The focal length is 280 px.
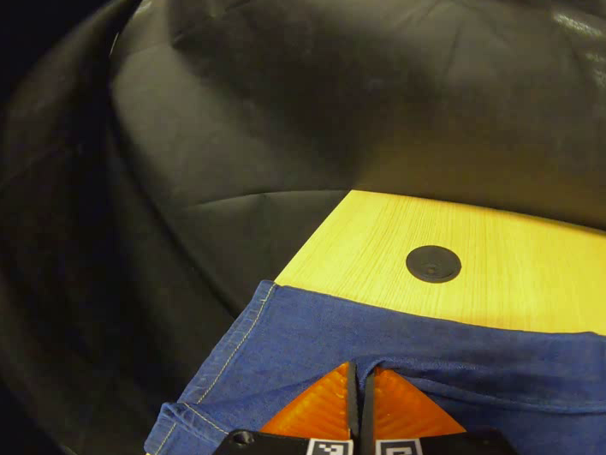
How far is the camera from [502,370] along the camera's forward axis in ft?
0.38

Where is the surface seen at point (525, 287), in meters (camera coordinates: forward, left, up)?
(0.176, -0.192, -0.057)

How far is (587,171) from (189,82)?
0.57 meters

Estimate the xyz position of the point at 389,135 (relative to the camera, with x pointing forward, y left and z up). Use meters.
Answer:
(0.304, -0.098, 0.129)

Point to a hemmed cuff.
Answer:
(182, 431)

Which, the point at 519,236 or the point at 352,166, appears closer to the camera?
the point at 519,236

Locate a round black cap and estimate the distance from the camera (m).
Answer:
(433, 264), 0.229 m

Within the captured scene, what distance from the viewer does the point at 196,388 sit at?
0.490 feet

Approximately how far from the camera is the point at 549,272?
0.587 feet

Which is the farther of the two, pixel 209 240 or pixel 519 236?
pixel 209 240

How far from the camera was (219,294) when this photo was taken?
0.58m

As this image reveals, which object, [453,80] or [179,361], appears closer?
[453,80]

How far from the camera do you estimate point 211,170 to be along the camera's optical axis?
438mm

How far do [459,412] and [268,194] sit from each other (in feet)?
1.32

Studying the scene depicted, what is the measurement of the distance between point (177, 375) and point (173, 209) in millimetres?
432

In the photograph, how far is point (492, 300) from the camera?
0.18 m

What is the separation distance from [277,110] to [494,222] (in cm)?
32.4

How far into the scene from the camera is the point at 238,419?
0.12 m

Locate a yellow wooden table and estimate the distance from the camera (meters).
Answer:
(545,272), 0.181 meters

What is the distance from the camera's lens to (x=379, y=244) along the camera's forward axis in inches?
10.52
